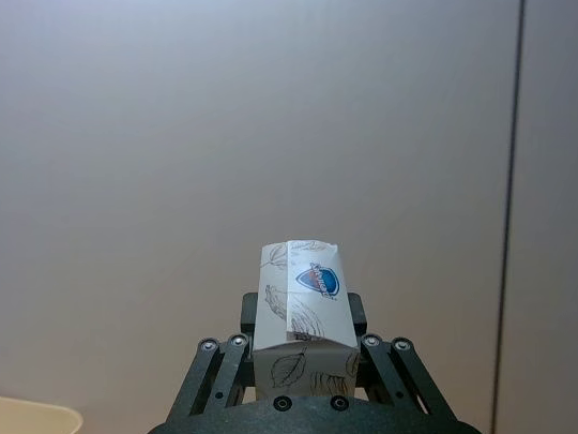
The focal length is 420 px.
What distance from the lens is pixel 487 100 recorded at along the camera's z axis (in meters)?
0.434

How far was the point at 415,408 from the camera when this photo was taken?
130 millimetres

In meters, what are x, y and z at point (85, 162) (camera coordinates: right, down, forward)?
(-0.251, -0.067, 0.510)

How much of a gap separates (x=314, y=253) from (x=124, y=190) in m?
0.391

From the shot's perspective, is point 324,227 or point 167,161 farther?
point 167,161

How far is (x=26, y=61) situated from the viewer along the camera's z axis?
1.733ft

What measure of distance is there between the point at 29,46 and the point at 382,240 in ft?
1.645

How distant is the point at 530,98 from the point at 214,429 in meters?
0.445

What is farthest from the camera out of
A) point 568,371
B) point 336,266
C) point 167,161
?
point 167,161

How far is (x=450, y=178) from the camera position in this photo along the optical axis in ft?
1.436

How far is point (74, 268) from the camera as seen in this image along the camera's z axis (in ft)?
1.660

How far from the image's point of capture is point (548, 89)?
42.4 centimetres

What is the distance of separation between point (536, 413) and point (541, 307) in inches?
4.11

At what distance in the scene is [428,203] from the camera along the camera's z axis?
1.444 ft

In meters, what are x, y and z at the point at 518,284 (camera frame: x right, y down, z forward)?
(0.228, 0.067, 0.422)

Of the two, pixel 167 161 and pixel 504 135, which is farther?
pixel 167 161

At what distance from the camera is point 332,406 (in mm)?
120
